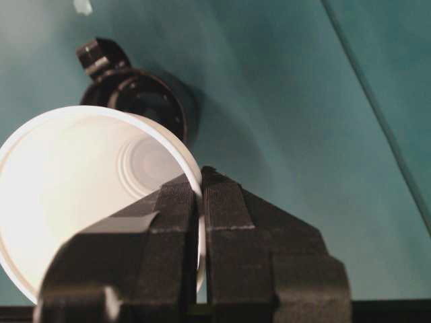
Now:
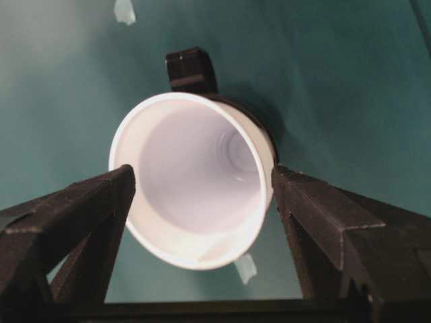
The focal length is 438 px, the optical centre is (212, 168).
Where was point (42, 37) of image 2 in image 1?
[15, 30]
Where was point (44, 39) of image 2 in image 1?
[17, 31]
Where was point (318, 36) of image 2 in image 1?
[242, 13]
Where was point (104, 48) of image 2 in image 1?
[68, 36]
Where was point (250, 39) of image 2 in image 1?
[186, 19]
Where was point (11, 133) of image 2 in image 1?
out of view
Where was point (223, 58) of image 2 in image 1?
[166, 37]
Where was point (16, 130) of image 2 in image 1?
[1, 110]
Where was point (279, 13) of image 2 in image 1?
out of view
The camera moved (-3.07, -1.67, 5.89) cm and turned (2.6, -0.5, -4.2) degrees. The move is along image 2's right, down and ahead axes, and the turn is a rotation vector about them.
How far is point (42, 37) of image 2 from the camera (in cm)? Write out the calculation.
Same point in image 1: (15, 30)
Lens distortion: small
With the camera's turn undone = (15, 30) rotated by (-2.6, 0.5, 4.2) degrees = (32, 38)
Shift in x = 32 − 42 = -10 px
Pixels from centre = 32 − 212 = -180 px
Depth = (focal length × move right − pixels from centre × move ahead) / shift = (438 × (-3.07) − (-180) × 5.89) / (-10) = (-1344.66 − (-1060.2)) / (-10) = -284.46 / (-10) = 28.4 cm
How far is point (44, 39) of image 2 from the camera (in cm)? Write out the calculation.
Same point in image 1: (17, 31)
Lens distortion: small
With the camera's turn undone = (17, 31) rotated by (-2.6, 0.5, 4.2) degrees = (34, 40)
Shift in x = 34 − 44 = -10 px
Pixels from centre = 34 − 212 = -178 px
Depth = (focal length × move right − pixels from centre × move ahead) / shift = (438 × (-3.07) − (-178) × 5.89) / (-10) = (-1344.66 − (-1048.42)) / (-10) = -296.24 / (-10) = 29.6 cm
